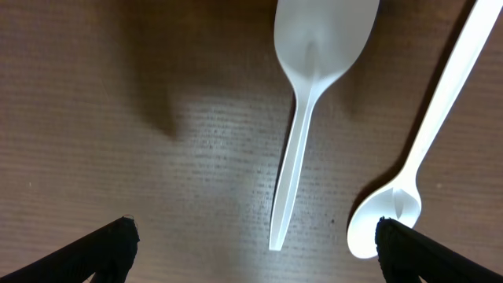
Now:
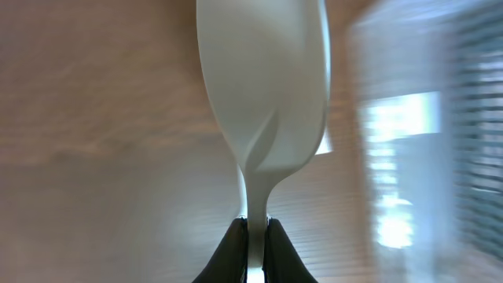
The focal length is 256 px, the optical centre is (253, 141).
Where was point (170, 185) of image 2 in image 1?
[270, 98]
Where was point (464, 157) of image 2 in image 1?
out of view
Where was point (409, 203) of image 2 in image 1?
out of view
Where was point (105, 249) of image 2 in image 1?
[127, 186]
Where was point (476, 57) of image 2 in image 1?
out of view
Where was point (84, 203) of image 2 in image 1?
[88, 96]
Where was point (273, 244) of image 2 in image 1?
on the gripper
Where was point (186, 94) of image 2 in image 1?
out of view
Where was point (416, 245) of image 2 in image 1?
out of view
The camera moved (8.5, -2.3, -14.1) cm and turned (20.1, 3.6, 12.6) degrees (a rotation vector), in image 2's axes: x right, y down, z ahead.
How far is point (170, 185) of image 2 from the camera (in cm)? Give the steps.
Match in image 1: (270, 98)
Lens distortion: small
With the camera's turn undone = (270, 98) rotated by (-20.1, -3.6, -12.6) degrees = (254, 187)
Parallax in x = 254 - 170 = 84 px
Pixels from centre = 254 - 253 = 1 px
Depth = (focal length * move right - pixels from centre * move ahead) / parallax = (256 * 8.5 - 1 * (-14.1)) / 84 = (2176 - (-14.1)) / 84 = 2190.1 / 84 = 26.1 cm
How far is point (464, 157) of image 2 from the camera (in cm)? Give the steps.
Match in image 1: out of view, so can't triangulate
Depth ~ 26.9 cm
